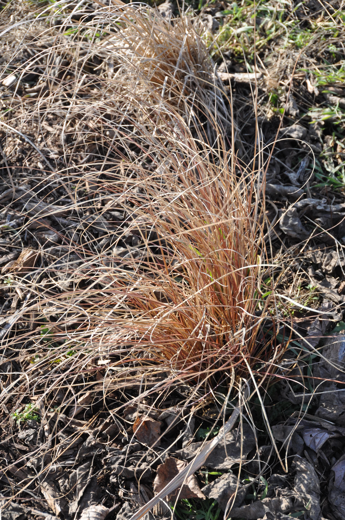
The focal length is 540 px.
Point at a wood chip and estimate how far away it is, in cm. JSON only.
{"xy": [25, 262], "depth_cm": 84.9}
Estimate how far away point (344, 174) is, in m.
0.914
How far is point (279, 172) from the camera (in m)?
0.928
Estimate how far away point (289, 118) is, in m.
0.964
